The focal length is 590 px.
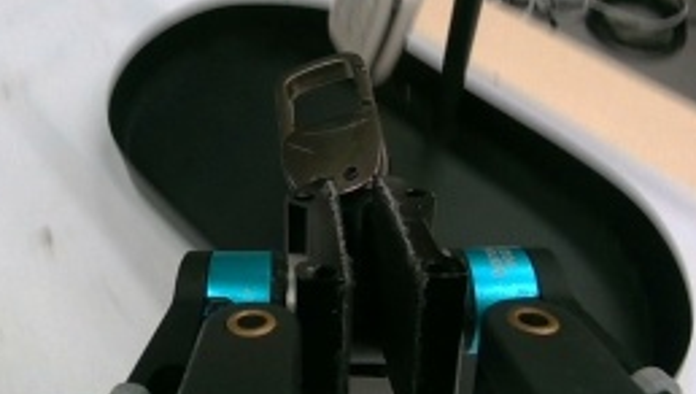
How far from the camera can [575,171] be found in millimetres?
287

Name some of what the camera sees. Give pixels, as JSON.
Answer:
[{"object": "dark metal clip", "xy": [335, 128]}]

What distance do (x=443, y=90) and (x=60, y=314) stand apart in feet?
0.688

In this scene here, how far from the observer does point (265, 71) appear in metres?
0.345

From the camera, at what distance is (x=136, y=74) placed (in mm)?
316

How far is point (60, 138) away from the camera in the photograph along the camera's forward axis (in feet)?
1.023

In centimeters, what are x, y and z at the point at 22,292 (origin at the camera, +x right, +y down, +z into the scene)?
(-15.0, 4.4, 25.6)

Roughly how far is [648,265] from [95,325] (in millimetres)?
244

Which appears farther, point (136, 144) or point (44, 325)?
point (136, 144)

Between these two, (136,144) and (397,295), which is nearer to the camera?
(397,295)

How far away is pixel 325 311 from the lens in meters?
0.083

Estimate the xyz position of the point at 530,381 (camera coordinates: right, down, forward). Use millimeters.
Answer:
(19, 19, 63)

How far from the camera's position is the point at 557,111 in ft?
1.174

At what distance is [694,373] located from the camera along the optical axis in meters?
0.254

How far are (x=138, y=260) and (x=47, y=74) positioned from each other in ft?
0.502

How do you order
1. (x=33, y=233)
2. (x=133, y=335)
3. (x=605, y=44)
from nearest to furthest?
(x=133, y=335), (x=33, y=233), (x=605, y=44)

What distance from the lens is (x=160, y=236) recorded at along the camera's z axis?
27.7 centimetres
